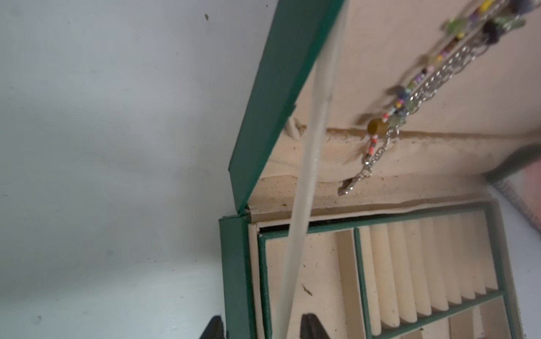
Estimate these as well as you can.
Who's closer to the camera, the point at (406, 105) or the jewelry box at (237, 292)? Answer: The point at (406, 105).
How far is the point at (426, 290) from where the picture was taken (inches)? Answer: Around 7 in.
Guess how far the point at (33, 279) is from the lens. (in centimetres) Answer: Around 13 cm.
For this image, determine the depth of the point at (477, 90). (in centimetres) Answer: Around 13 cm.
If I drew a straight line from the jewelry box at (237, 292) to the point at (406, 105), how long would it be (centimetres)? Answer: Around 13 cm.
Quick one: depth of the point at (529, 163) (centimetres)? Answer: Around 19 cm.
